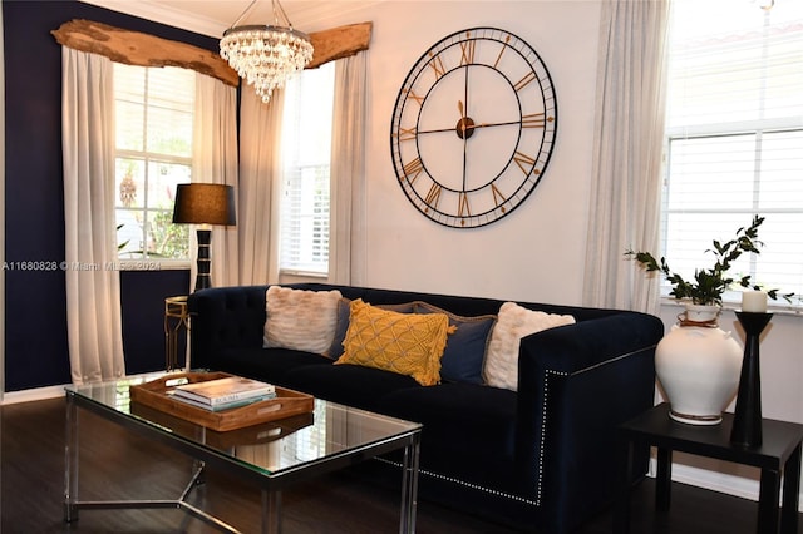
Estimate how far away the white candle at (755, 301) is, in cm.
237.1
